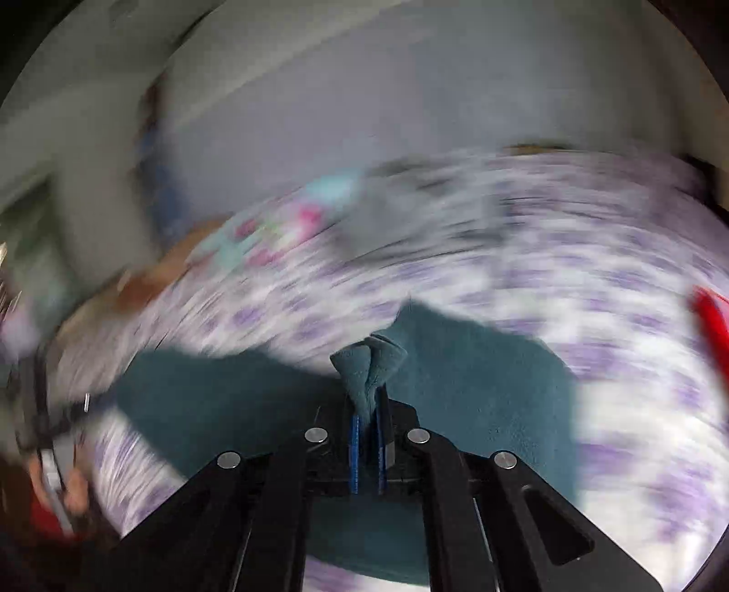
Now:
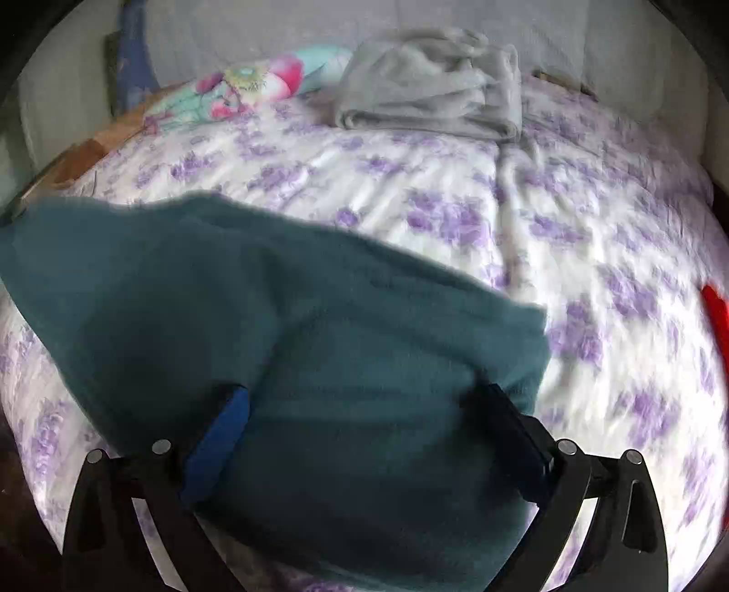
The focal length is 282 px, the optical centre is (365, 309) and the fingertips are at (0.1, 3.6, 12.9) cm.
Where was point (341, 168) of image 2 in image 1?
[362, 315]
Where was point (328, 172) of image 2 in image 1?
[353, 320]
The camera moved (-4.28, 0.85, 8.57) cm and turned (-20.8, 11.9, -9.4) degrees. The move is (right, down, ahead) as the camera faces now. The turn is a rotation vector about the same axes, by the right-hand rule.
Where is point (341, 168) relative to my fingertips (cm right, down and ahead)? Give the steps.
In image 1: (362, 315)
Lens distortion: too large to triangulate
Depth by eye ~ 24.3 cm
Right of the camera ~ -2.3 cm
Down from the camera ~ -13.4 cm
From the fingertips = (right, down, depth) - fingertips = (-2.3, -13.4, 24.3) - (0.1, 3.6, 12.9) = (-2.4, -17.0, 11.4) cm
Between the fingers? no
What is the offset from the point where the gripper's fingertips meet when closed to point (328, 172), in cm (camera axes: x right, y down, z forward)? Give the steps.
In image 1: (353, 320)
Lens distortion: too large to triangulate
Depth by eye ~ 23.8 cm
Right of the camera ~ -3.4 cm
Down from the camera ~ -12.7 cm
From the fingertips = (right, down, depth) - fingertips = (-3.4, -12.7, 23.8) - (0.1, 3.6, 12.9) = (-3.5, -16.3, 10.9) cm
Between the fingers? no
